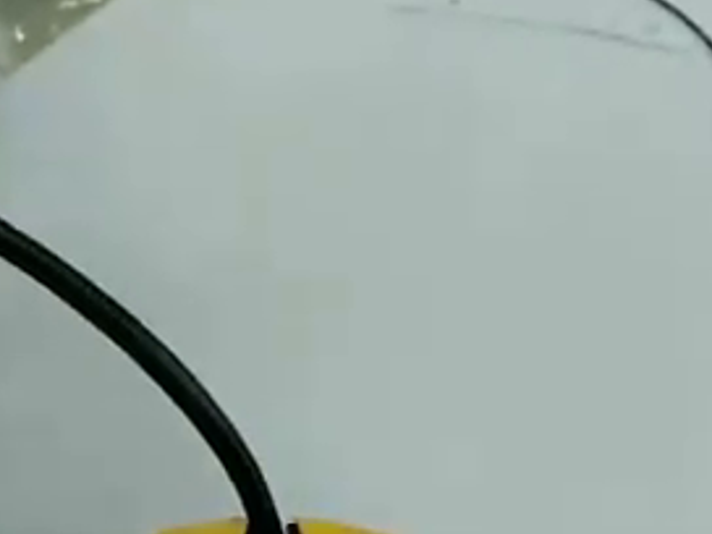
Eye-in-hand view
### Need depth of the surface at (472, 87) from the camera. Give it in m.
~0.398m

### Need depth of the surface at (548, 140) from the camera. Give it in m.
~0.349m

### Need depth of the surface at (660, 66) from the camera. Give it in m.
~0.396m

### Need depth of the surface at (64, 1) from the camera. Give it in m.
~3.138m

### Need depth of the surface at (543, 79) from the camera. Give it in m.
~0.396m

